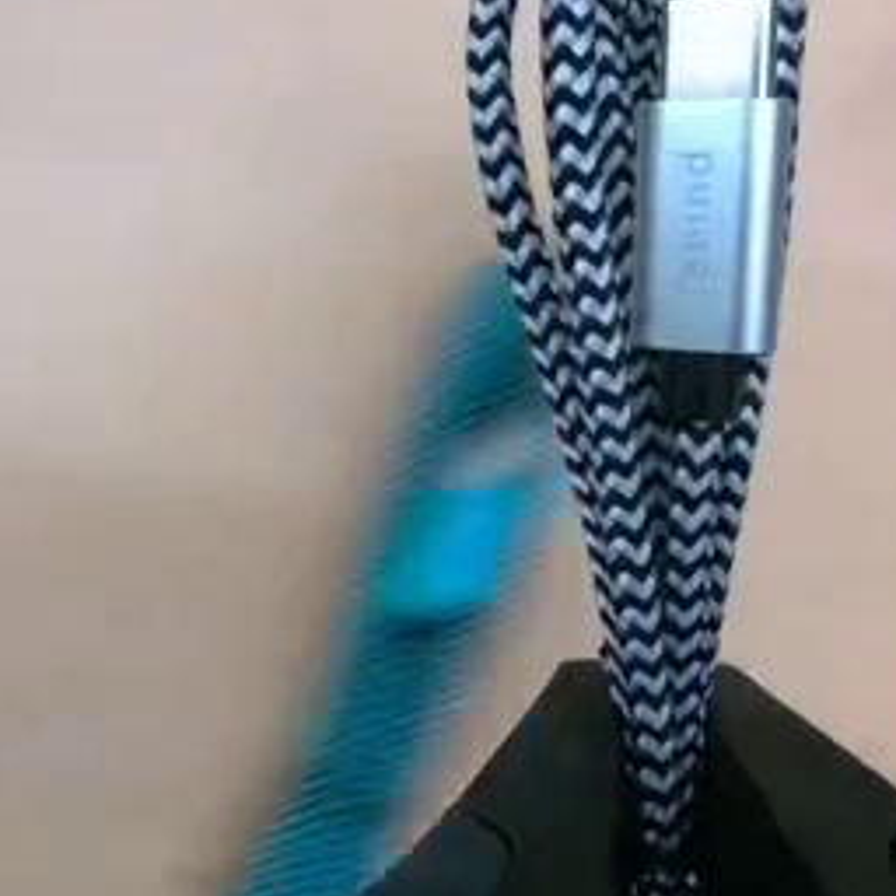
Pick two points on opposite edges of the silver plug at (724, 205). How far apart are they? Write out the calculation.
Physical size: about 1.0 cm
Edge pixels: (639, 203), (785, 208)
Apparent size = sqrt((785 - 639)^2 + (208 - 203)^2) = 146 px
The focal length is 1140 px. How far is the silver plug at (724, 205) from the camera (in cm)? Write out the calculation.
Distance = focal length * physical size / apparent size = 1140 * 1.0 / 146 = 7.8 cm
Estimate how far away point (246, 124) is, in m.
0.153
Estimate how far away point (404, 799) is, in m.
0.167
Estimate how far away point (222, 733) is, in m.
0.164
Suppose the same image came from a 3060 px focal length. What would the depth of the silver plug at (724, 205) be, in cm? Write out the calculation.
Distance = focal length * physical size / apparent size = 3060 * 1.0 / 146 = 21.0 cm
